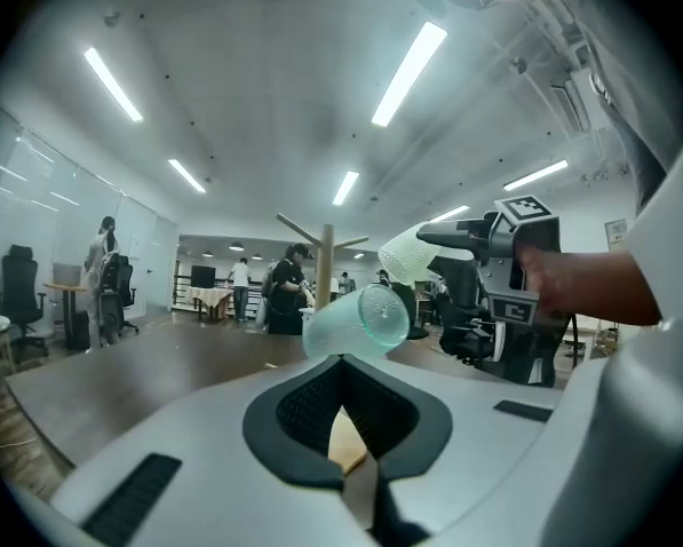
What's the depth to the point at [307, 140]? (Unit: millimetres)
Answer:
2689 millimetres
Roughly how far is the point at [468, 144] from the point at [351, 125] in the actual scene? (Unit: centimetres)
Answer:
202.9 centimetres
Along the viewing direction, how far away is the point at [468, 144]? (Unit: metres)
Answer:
2.169 metres
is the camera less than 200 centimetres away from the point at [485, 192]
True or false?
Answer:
False
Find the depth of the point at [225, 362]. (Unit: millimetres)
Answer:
444 millimetres
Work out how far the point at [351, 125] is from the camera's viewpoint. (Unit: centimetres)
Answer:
234.0 centimetres
